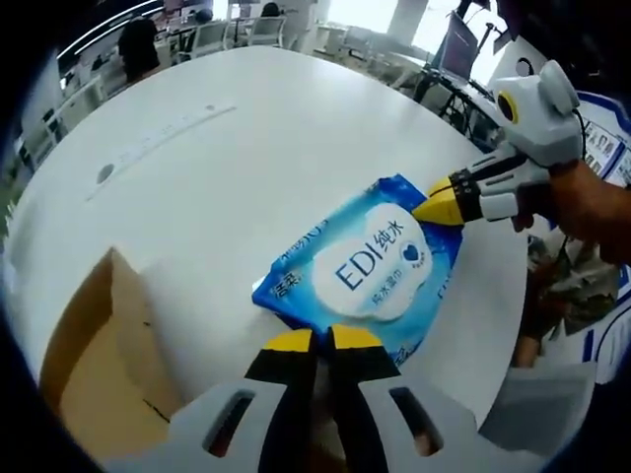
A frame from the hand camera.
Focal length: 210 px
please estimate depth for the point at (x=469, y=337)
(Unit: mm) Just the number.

164

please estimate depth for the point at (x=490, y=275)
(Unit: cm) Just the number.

21.0

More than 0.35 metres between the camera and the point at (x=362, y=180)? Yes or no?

No.

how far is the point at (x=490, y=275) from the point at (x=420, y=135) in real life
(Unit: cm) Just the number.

28.4

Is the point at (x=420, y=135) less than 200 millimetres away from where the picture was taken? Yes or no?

No.

